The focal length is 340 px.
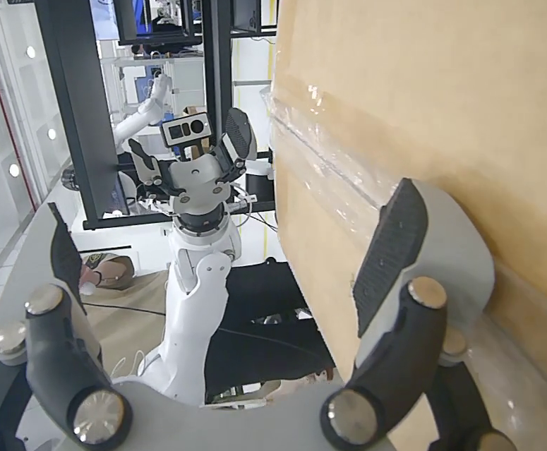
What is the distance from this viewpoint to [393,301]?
7.9cm

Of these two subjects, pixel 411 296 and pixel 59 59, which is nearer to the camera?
pixel 411 296

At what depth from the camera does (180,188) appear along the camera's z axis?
1.186 feet

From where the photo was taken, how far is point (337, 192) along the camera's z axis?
6.53 inches

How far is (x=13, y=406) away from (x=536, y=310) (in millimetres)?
114

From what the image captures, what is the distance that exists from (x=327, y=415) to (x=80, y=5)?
89.9cm

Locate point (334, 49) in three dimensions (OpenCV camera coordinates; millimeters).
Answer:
(29, -79, 149)

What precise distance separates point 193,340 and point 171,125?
0.328 meters

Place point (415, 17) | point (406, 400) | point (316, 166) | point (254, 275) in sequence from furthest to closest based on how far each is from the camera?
point (254, 275)
point (316, 166)
point (415, 17)
point (406, 400)

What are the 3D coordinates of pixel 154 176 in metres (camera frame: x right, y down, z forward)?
(-0.122, -0.046, 0.341)

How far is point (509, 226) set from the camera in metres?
0.084

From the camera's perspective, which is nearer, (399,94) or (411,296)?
(411,296)

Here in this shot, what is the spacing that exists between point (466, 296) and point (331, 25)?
126mm

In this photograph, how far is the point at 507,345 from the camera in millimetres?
90

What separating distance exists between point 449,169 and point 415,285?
0.040m

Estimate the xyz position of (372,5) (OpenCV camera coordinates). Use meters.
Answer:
(0.038, -0.080, 0.117)

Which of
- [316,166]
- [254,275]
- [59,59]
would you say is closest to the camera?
[316,166]

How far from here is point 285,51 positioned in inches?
8.25

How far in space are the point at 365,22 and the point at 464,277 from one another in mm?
98

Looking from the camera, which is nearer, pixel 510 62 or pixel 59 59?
pixel 510 62

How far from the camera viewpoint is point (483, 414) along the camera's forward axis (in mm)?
77

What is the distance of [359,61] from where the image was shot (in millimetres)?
131

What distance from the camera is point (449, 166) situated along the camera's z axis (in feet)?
0.322
